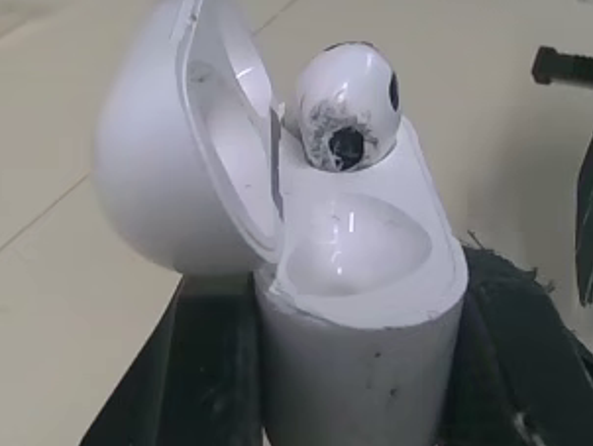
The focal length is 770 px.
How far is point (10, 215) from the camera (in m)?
0.336
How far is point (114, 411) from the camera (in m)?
0.065
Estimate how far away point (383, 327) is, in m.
0.067
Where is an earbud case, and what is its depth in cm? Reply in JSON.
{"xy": [207, 185], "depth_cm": 6.7}
